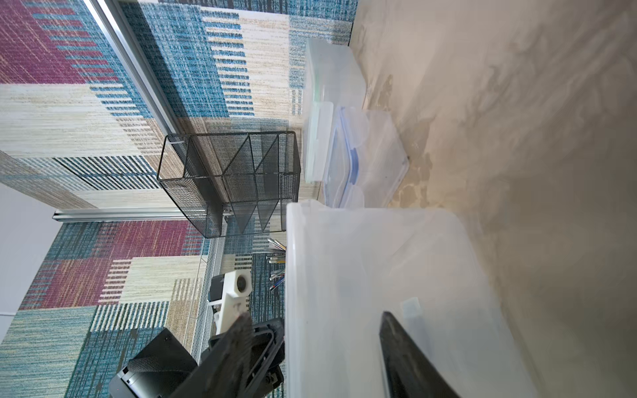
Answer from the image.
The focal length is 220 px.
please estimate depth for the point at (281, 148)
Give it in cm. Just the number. 62.0
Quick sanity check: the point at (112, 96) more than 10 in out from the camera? yes
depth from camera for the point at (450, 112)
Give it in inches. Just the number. 6.0
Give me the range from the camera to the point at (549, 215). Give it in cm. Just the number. 9.6
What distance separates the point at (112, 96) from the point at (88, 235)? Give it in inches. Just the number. 24.7
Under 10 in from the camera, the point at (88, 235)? no
